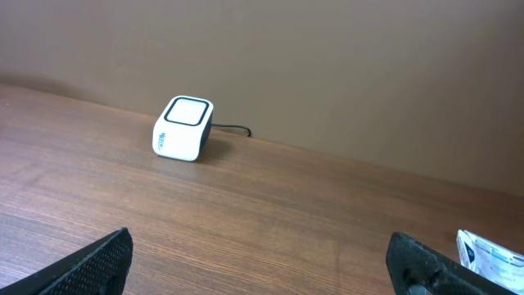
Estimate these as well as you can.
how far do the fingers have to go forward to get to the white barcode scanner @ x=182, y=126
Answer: Roughly 0.382 m
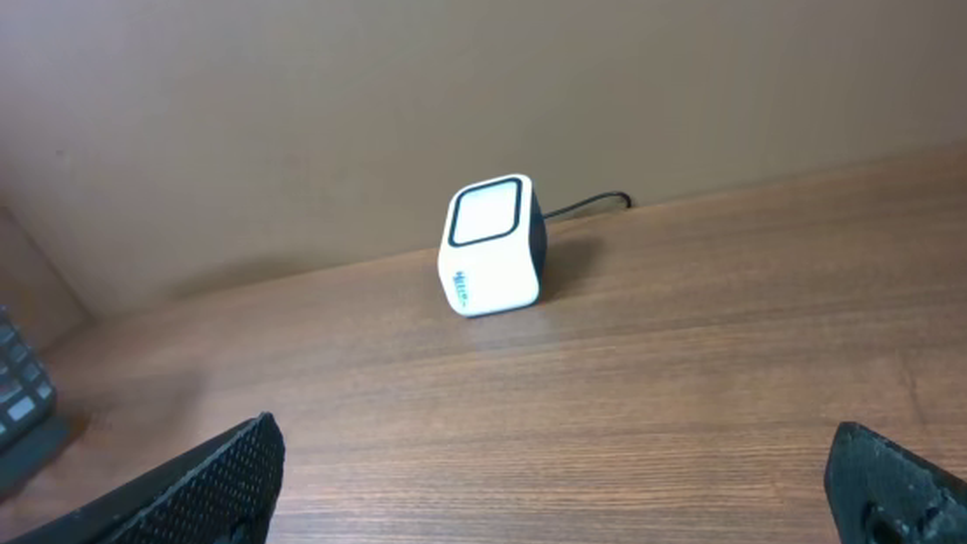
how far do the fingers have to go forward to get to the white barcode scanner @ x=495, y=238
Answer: Roughly 0.393 m
